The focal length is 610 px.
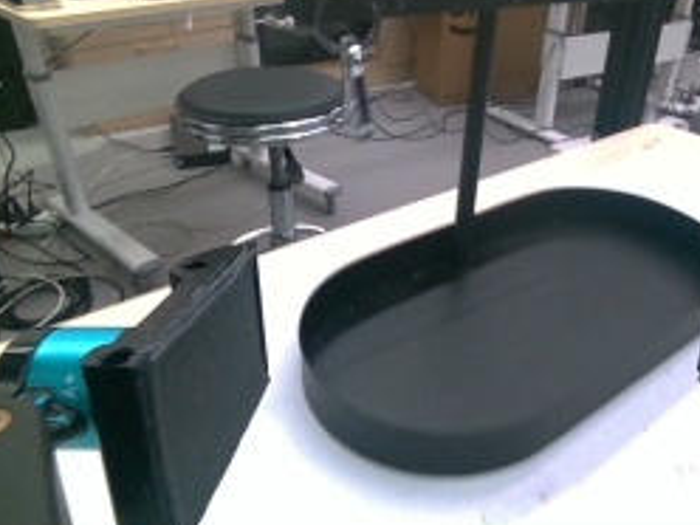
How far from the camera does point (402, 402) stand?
312 millimetres

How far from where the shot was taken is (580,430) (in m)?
0.290

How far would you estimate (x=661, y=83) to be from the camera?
8.100ft

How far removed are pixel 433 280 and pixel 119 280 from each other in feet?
4.328

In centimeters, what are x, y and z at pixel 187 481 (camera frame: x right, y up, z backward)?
(-2.0, -2.7, -7.9)

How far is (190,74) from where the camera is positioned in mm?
1793

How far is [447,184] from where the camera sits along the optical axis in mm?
2007

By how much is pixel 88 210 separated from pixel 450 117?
1.465 meters

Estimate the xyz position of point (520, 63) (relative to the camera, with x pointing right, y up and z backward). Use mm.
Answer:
(741, 862, -2594)

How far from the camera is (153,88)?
5.723 ft

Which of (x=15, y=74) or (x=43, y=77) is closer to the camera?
(x=43, y=77)

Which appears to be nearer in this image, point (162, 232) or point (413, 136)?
point (162, 232)

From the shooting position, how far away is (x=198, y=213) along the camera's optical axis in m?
1.881

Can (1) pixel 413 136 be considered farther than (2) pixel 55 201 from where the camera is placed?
Yes

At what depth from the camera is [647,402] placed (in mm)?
303

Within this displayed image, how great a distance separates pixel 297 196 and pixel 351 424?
5.558 ft

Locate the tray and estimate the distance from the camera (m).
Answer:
(396, 430), 0.262 m

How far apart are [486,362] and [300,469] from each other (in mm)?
118
